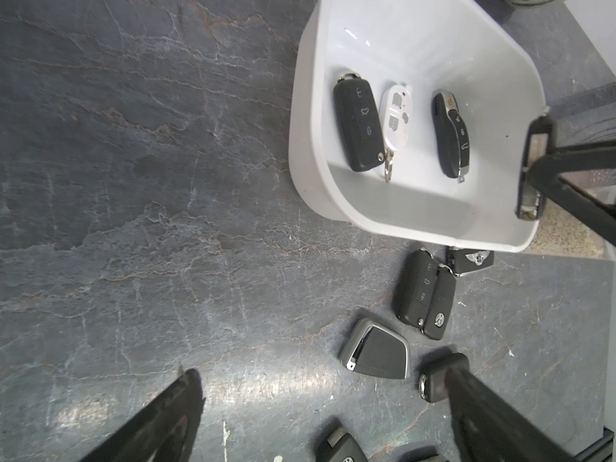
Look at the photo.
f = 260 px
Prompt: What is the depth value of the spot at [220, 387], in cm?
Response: 17.1

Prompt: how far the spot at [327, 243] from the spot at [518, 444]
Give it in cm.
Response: 15.5

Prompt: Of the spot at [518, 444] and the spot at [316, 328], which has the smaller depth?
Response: spot at [518, 444]

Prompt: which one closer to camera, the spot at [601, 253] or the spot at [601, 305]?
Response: spot at [601, 253]

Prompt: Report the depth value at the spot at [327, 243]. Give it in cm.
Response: 20.4

